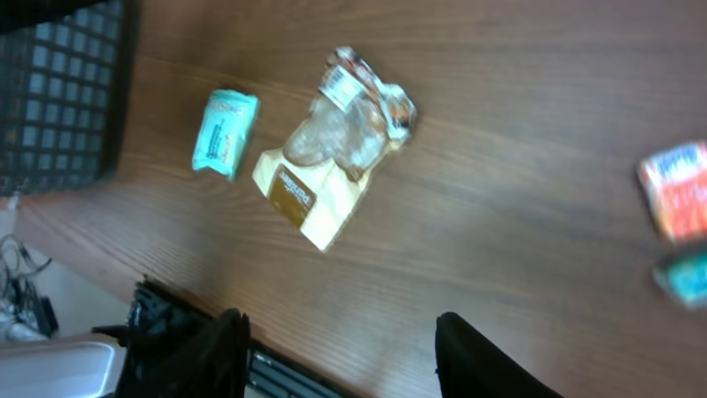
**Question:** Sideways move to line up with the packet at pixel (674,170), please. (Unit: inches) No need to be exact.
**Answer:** 12 inches right

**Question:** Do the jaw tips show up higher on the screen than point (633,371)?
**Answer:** Yes

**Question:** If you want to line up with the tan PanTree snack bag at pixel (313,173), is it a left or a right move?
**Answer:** Left

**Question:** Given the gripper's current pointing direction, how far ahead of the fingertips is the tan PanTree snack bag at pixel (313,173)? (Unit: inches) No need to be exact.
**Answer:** ~14 inches

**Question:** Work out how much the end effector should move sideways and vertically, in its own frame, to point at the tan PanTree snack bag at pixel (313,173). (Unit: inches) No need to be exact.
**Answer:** 2 inches left / 4 inches down

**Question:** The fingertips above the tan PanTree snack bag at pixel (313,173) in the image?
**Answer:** No

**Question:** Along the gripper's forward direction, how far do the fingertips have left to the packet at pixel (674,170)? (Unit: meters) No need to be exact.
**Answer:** ~0.24 meters

